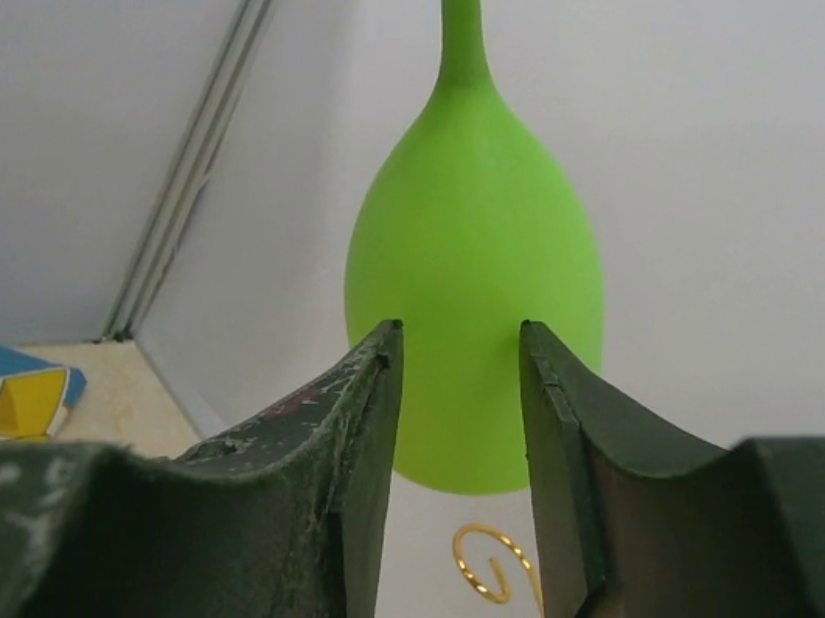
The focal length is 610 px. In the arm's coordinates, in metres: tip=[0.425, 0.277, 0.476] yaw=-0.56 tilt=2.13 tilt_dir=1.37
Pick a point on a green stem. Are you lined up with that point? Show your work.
Green stem: at (465, 59)
Spot straight below the gripper: (461, 332)
Offset right in the image ~ -0.031 m
Offset up in the image ~ 0.005 m
Image right, in the arm's axes = (cos(yaw), sin(yaw)) = (cos(-0.56), sin(-0.56)) = (0.847, -0.531)
Image up, in the arm's axes = (-sin(yaw), cos(yaw)) = (0.531, 0.847)
Move = offset right * image right + offset up * image up = -0.031 * (0.847, -0.531) + 0.005 * (0.531, 0.847) = (-0.024, 0.021) m
New position = tip + move = (0.425, 0.277) + (-0.024, 0.021) = (0.401, 0.298) m
Length of the move = sqrt((-0.024)**2 + 0.021**2) = 0.032 m
Lined up (within 0.02 m)? 0.032 >= 0.02, so no
